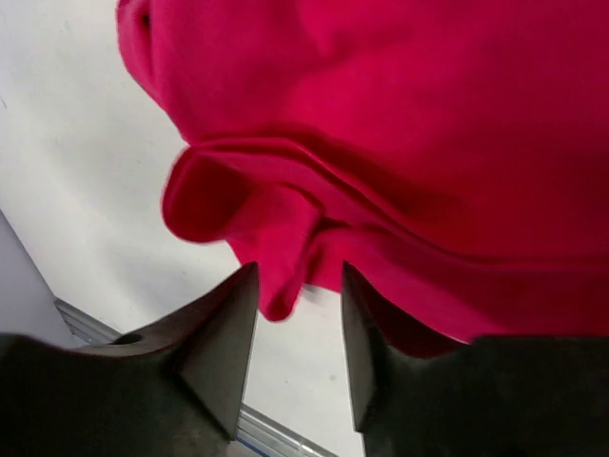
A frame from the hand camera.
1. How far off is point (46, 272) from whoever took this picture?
The depth is 22.3 inches.
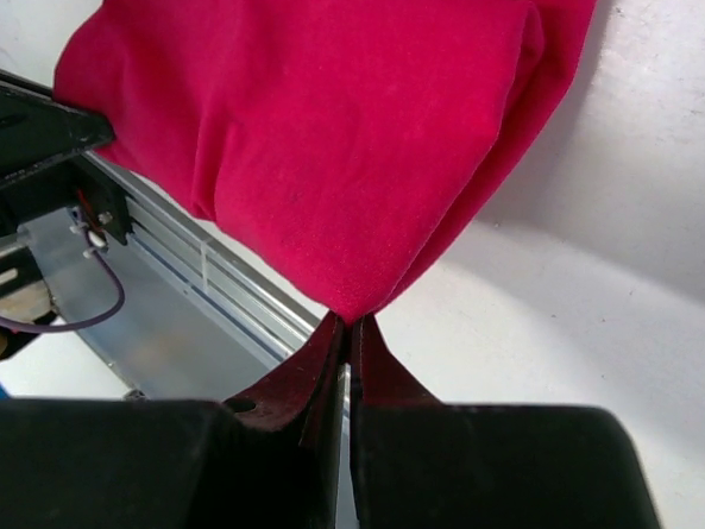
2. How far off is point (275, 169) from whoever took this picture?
The depth is 6.6 inches.
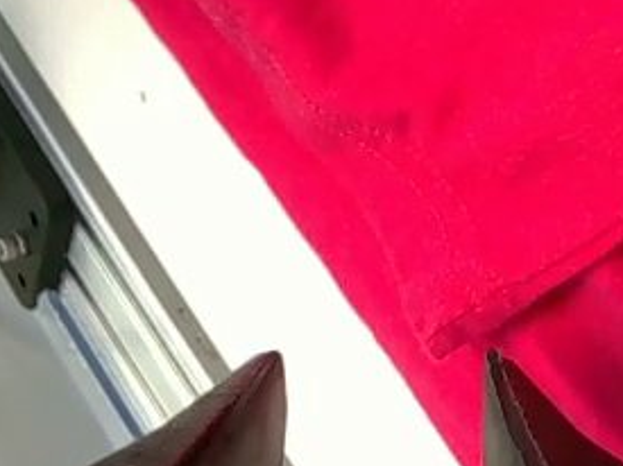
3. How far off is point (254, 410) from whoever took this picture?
The depth is 4.9 inches.
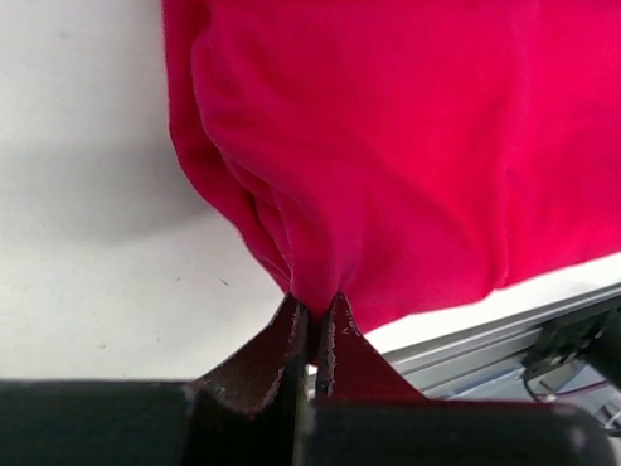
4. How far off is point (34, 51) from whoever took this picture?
The depth is 5.0 inches.
